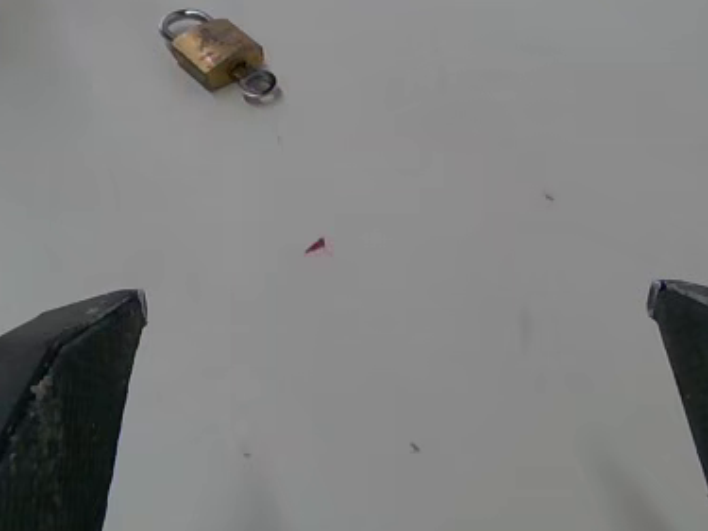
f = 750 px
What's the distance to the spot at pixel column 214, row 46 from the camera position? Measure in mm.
253 mm

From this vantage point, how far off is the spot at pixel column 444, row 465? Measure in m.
0.169 m

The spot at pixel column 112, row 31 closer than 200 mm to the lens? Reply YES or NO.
NO

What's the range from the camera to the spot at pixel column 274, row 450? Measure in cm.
17.2 cm

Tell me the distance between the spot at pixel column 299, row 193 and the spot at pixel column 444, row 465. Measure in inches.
3.7 in

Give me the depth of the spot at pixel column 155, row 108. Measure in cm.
24.8 cm

